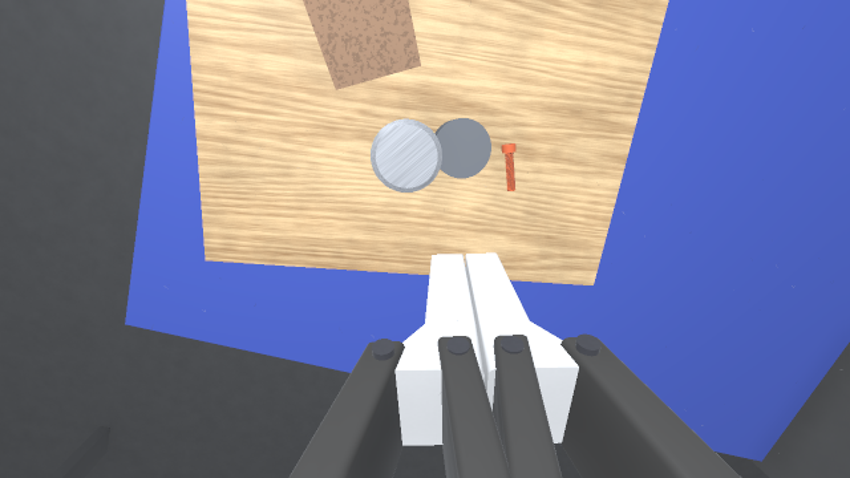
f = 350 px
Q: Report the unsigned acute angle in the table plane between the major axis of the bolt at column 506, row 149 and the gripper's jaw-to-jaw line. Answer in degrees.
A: 84
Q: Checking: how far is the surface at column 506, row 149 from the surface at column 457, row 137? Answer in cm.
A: 5.9
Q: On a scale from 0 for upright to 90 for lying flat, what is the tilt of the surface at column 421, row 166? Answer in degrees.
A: 90
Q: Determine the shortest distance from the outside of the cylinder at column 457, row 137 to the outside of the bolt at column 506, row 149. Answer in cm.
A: 1.7
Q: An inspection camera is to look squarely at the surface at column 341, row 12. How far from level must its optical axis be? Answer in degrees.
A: 66
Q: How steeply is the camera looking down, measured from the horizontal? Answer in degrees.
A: 72
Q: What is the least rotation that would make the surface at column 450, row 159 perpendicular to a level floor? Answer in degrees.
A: 90
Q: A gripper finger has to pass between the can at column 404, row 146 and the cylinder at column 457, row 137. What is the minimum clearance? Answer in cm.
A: 0.6
